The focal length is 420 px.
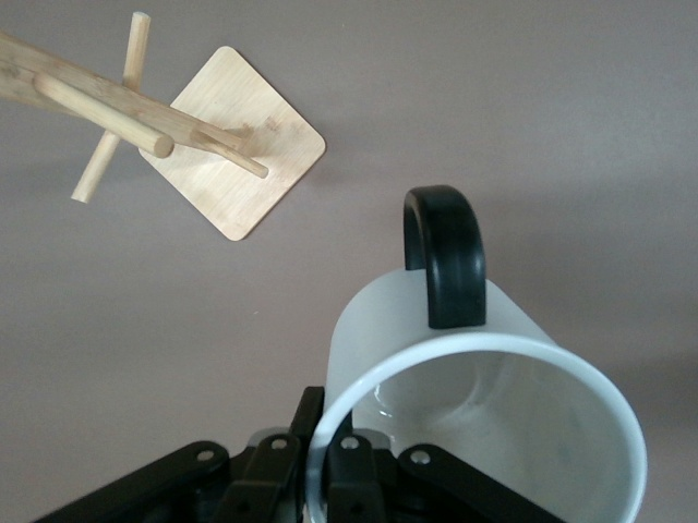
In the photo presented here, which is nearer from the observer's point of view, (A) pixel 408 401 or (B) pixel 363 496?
(B) pixel 363 496

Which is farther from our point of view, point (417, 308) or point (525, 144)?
point (525, 144)

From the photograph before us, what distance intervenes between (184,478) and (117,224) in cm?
48.6

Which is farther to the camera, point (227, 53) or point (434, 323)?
point (227, 53)

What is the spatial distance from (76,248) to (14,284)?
9.7cm

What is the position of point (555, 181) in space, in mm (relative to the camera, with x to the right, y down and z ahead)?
(232, -97, 480)

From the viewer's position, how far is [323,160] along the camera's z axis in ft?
1.59

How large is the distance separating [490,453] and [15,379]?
2.049 ft

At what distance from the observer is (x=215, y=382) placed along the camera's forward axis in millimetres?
537

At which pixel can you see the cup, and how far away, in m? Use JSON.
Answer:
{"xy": [480, 403], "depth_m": 0.194}

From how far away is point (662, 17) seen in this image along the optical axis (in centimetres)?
44.8

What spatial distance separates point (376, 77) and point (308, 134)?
99 mm

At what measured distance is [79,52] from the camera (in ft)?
1.57

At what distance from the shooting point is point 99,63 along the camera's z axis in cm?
48.0

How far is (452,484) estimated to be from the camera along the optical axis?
0.327 ft

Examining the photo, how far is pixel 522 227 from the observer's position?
490 millimetres

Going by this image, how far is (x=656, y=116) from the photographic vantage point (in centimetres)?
46.4

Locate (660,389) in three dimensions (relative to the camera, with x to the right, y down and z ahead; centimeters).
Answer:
(37.9, 15.2, 51.6)
